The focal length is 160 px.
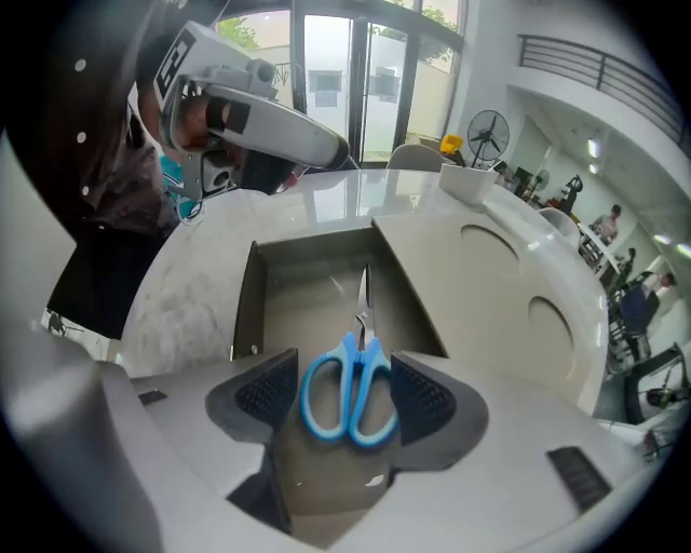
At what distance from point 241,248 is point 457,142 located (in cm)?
338.6

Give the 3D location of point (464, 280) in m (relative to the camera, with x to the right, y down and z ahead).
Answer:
(0.091, 0.006, 0.109)

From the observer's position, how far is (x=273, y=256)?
155 millimetres

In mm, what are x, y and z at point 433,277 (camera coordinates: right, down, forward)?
(63, 3, 110)

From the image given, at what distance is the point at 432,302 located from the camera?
0.318 ft

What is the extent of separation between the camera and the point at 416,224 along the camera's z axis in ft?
0.49

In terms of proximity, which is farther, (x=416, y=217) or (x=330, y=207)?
(x=330, y=207)

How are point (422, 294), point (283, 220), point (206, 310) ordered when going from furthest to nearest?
point (283, 220)
point (206, 310)
point (422, 294)

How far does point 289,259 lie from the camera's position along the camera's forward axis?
163 millimetres

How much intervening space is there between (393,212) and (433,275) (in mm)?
183

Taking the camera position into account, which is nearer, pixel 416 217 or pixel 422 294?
pixel 422 294

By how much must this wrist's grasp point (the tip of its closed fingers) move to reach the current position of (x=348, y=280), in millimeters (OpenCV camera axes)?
(8, -45, 55)

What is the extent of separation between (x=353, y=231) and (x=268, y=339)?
0.13m

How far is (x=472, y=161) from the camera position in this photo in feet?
7.22

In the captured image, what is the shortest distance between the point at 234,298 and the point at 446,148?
133.88 inches

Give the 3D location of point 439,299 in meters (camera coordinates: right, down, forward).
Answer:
(0.062, 0.018, 0.099)

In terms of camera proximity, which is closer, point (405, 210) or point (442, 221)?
point (442, 221)

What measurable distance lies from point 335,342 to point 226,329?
0.337 feet

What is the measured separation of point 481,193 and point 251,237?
46.2 cm

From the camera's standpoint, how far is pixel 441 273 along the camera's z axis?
0.11 metres

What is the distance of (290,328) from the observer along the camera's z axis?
0.427 feet

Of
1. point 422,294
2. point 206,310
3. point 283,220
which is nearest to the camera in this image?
point 422,294

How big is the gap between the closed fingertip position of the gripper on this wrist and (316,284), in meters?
0.07

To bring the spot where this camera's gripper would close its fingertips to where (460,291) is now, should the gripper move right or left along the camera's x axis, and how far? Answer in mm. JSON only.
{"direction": "right", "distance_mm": 89}

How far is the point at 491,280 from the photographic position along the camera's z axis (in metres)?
0.11

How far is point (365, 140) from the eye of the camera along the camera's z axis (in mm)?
2048
